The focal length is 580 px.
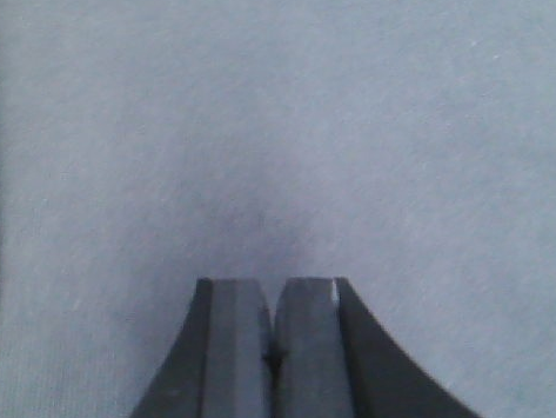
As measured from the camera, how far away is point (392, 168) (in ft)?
1.166

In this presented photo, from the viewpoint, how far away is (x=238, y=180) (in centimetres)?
35.1

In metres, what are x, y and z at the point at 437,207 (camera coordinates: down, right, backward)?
(-0.001, 0.094, -0.347)

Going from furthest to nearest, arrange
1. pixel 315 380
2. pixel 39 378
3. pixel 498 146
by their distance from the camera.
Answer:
1. pixel 498 146
2. pixel 39 378
3. pixel 315 380

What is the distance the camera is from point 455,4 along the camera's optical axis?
406 millimetres

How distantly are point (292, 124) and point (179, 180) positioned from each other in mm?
80

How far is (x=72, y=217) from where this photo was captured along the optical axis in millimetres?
330

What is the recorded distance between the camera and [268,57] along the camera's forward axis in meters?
0.383

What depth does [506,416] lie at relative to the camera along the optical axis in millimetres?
302

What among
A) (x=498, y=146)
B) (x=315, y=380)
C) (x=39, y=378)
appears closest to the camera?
(x=315, y=380)

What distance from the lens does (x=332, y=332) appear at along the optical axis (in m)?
0.096

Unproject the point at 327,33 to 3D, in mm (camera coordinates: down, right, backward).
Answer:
(-121, 34, -392)

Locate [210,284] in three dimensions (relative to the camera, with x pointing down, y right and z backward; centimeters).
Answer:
(1.4, -1.3, -11.0)

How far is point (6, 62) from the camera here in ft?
1.196

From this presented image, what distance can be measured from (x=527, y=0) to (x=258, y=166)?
0.233 meters

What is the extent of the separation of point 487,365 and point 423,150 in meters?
0.127

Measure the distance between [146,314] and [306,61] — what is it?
0.191 m

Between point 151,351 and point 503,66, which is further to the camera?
point 503,66

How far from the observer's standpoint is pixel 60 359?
298mm

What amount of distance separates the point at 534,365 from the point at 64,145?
11.39 inches

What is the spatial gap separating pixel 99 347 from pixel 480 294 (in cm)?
20.5

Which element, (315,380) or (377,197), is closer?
(315,380)
